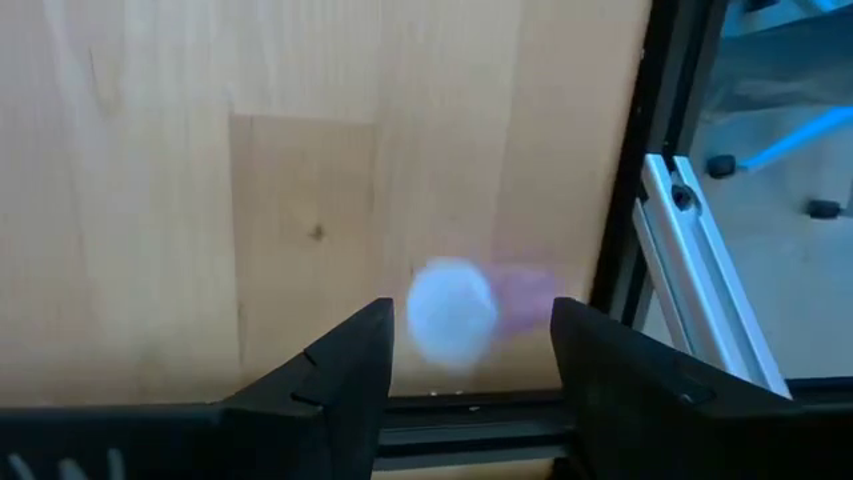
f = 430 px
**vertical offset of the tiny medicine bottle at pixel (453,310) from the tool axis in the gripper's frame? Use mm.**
Down 30 millimetres.

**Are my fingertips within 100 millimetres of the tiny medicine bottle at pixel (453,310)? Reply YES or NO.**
YES.

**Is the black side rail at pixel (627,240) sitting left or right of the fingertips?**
Right.

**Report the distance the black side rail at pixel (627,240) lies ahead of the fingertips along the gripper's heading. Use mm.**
72 millimetres.

